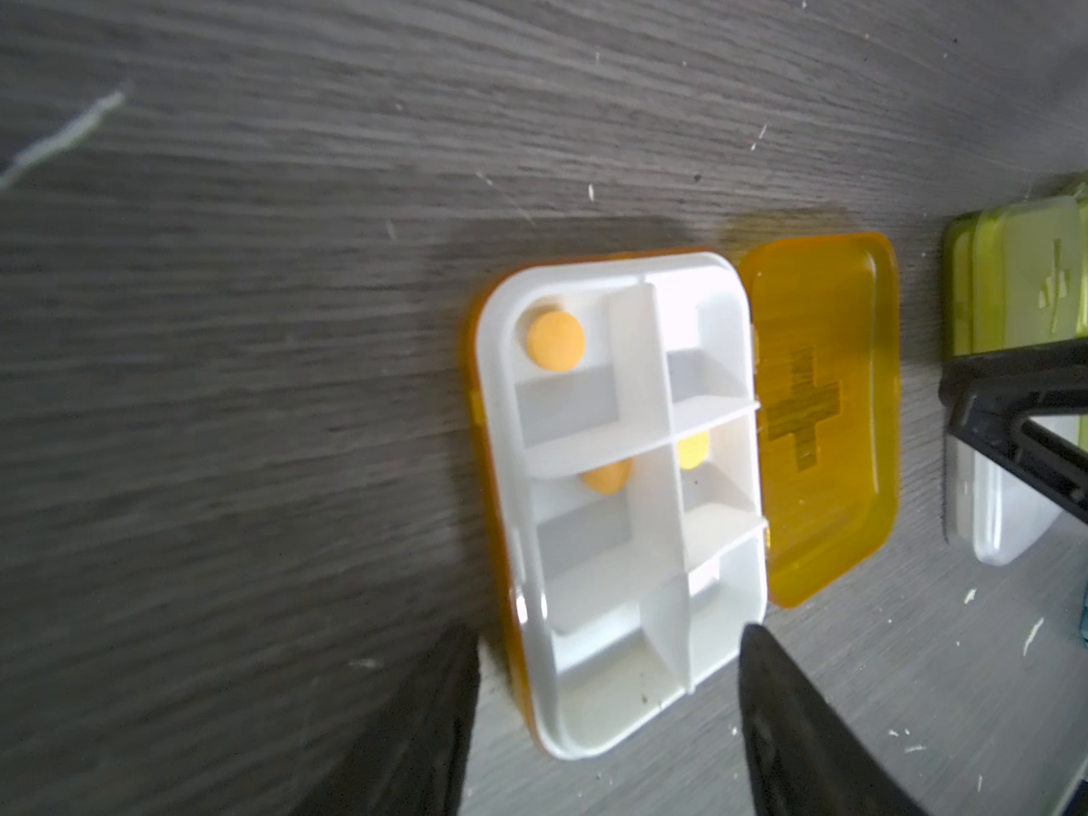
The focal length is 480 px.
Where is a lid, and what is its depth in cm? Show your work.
Pixel: (818, 284)
Opposite edges: (814, 238), (846, 571)
Apparent size = √((846 - 814)² + (571 - 238)²) = 335 px
Real size ≈ 10.1 cm
Depth = focal length · real size / apparent size = 480 · 10.1 / 335 = 14.5 cm
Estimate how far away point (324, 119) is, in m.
0.08
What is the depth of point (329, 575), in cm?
8.2
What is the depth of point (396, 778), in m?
0.06
